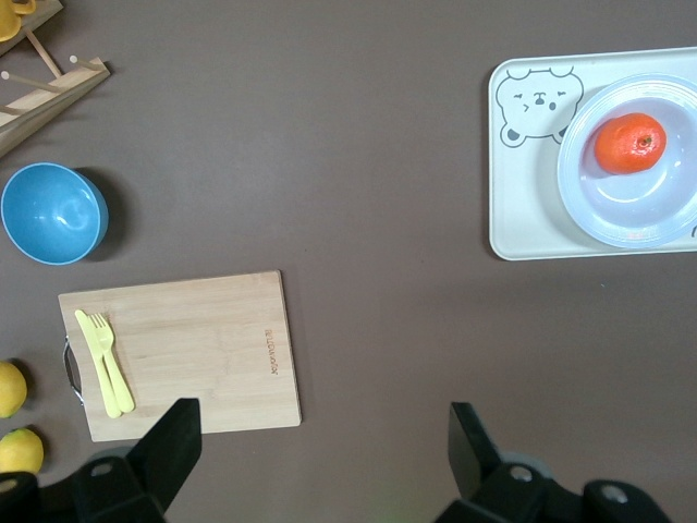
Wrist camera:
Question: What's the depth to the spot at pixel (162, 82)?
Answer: 22.5 inches.

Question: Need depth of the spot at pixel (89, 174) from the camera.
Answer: 23.4 inches.

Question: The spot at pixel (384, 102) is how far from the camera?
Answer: 22.3 inches.

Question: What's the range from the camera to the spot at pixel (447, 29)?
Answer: 21.6 inches.

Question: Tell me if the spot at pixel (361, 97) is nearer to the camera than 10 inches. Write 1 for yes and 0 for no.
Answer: 0

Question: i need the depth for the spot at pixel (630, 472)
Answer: 25.3 inches.

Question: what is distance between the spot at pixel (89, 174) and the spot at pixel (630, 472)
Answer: 36.1 inches.

